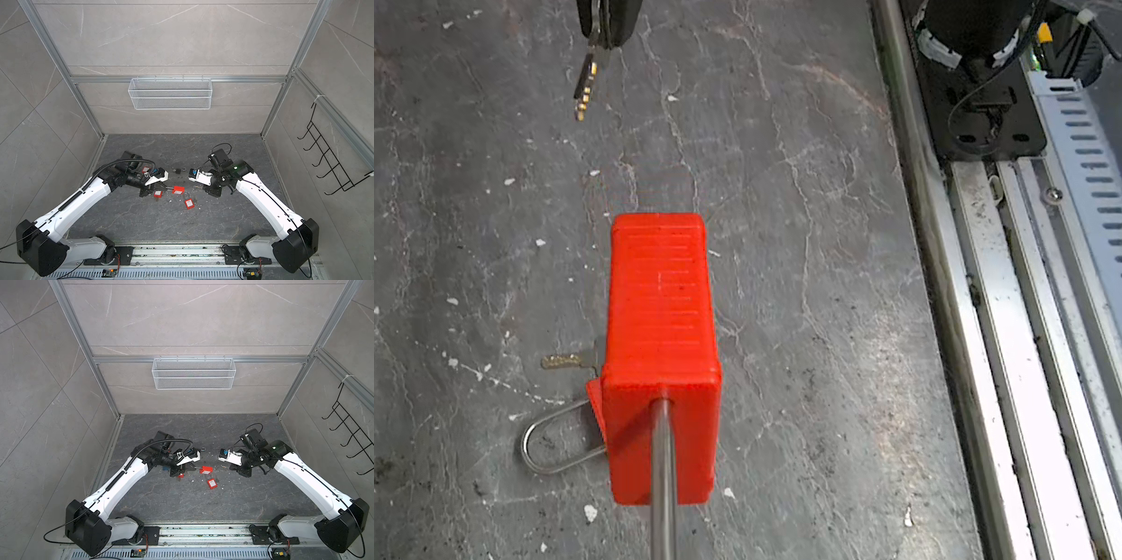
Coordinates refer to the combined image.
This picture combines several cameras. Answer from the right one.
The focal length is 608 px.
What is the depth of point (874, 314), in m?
0.356
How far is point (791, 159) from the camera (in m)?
0.406
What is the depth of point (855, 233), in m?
0.380
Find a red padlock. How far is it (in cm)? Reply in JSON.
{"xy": [660, 333], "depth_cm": 10.1}
